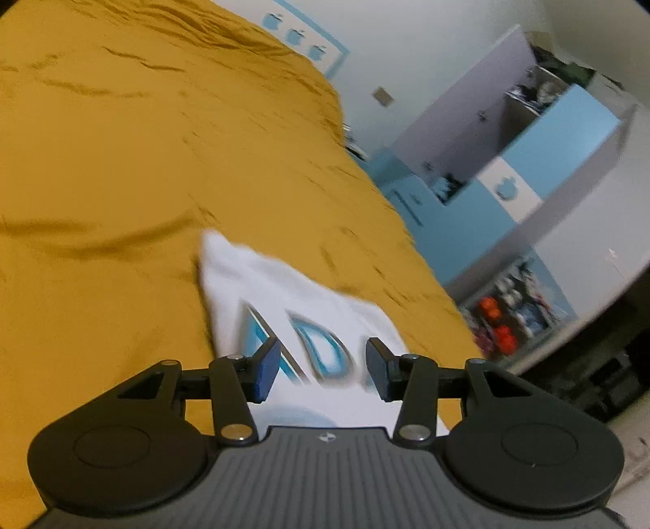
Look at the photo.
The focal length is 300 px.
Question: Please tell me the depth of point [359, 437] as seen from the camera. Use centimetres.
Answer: 6.1cm

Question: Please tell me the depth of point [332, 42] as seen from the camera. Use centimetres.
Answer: 144.6cm

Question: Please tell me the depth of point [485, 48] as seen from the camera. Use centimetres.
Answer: 157.1cm

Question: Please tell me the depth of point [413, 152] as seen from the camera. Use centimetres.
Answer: 183.0cm

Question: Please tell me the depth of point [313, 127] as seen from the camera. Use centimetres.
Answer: 116.5cm

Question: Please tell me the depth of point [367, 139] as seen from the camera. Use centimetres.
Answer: 212.7cm

